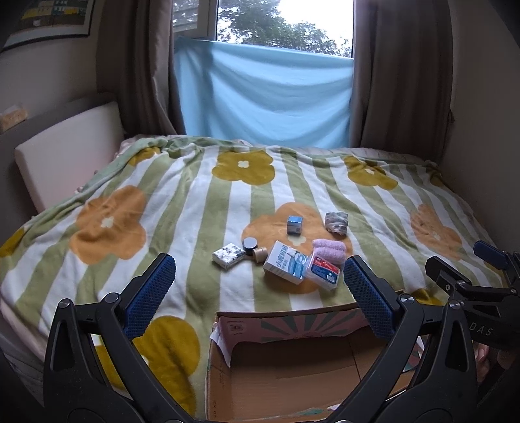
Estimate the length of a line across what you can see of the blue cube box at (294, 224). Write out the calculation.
True span ≈ 5.1 cm
Edges: (293, 235), (295, 216)
Span in pixels = √((295 − 293)² + (235 − 216)²) = 19 px
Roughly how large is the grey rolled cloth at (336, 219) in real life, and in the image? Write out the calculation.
True span ≈ 5.9 cm
Edges: (336, 211), (336, 234)
Span in pixels = 234 − 211 = 23 px
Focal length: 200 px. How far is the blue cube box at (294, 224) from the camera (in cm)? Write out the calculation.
Depth = focal length × true span / span in pixels = 200 × 5.1 / 19 = 53.7 cm
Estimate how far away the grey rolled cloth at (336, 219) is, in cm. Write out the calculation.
Depth = focal length × true span / span in pixels = 200 × 5.9 / 23 = 51.3 cm
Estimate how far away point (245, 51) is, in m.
0.931
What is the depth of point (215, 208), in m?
0.578
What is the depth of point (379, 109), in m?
0.909
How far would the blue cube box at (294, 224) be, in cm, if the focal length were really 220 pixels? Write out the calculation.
Depth = focal length × true span / span in pixels = 220 × 5.1 / 19 = 59.1 cm
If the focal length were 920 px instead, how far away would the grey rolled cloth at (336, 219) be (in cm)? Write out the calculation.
Depth = focal length × true span / span in pixels = 920 × 5.9 / 23 = 236.0 cm
